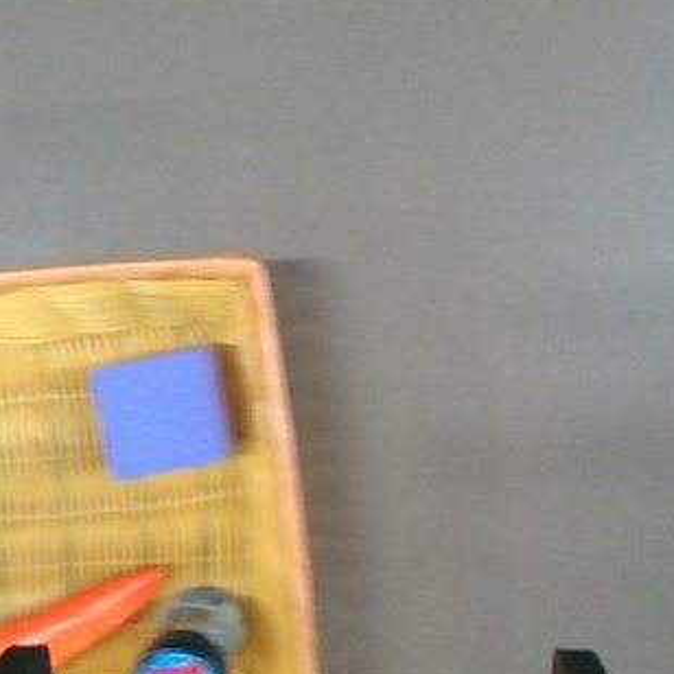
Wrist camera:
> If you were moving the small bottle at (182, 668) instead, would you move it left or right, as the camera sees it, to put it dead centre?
Right.
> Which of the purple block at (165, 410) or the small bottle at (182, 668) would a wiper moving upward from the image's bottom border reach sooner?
The small bottle.
